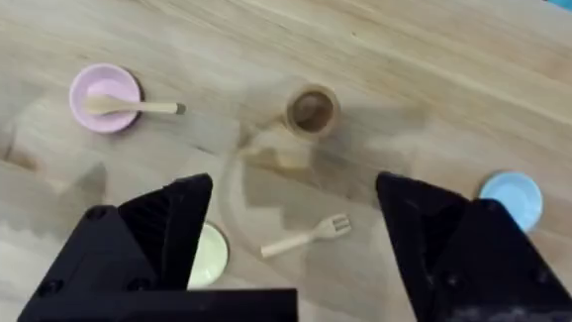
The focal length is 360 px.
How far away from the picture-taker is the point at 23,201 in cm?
42.9

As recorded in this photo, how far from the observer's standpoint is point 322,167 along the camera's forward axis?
44.0 cm

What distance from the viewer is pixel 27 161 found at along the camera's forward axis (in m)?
0.427

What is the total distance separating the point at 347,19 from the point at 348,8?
13mm

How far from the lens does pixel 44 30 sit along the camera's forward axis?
420mm

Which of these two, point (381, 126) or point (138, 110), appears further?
point (381, 126)

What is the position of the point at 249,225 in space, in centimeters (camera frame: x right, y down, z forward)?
(-4.4, 7.8, 44.0)

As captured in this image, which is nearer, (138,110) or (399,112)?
(138,110)

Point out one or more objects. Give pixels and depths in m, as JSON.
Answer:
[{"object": "wooden fork", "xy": [307, 239], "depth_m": 0.439}, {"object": "wooden spoon", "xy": [137, 107], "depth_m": 0.412}, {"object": "tan cup", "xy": [312, 110], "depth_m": 0.398}, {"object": "blue plate", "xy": [511, 197], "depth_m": 0.445}, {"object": "yellow plate", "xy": [210, 257], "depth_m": 0.436}, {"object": "pink plate", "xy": [103, 86], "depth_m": 0.422}]

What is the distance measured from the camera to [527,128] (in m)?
0.447

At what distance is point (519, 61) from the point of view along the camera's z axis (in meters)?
0.442

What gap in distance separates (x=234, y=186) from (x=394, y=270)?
224 mm

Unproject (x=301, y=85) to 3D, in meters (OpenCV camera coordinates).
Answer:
(0.018, -0.091, 0.434)

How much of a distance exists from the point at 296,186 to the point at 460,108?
0.736ft

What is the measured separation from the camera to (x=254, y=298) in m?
0.111

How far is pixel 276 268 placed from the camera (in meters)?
0.443

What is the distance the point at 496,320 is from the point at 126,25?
1.494 ft
